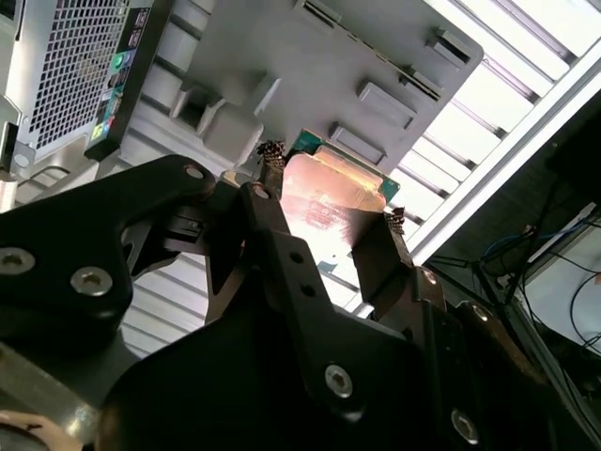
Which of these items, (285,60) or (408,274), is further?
(285,60)

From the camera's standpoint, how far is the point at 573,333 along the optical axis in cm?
143.4

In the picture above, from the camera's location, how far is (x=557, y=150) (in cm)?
121.0

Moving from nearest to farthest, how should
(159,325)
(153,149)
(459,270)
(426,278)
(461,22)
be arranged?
(426,278) → (461,22) → (153,149) → (159,325) → (459,270)

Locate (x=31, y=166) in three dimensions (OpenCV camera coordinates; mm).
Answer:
(-172, -37, 237)

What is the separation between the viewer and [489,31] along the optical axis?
0.315m

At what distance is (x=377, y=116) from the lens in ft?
1.155

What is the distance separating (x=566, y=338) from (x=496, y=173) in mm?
1492

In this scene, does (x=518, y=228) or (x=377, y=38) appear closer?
(x=377, y=38)

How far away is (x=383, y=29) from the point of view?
0.315m

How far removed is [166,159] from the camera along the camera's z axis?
10.5 cm

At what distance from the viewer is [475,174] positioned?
38.3cm

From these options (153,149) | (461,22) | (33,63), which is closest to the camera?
(33,63)

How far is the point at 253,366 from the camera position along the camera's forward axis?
6.6cm

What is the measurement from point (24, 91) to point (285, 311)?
221 millimetres

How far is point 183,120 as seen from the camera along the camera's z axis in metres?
0.330

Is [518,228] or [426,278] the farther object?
[518,228]

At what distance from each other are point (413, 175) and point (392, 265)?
11.02 inches

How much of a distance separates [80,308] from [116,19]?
10.92 inches

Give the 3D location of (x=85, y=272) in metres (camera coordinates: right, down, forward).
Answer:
(-0.037, 0.008, 0.064)

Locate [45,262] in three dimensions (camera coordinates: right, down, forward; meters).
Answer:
(-0.043, 0.007, 0.062)

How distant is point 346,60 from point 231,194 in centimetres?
26.3

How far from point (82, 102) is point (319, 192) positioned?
0.776 feet
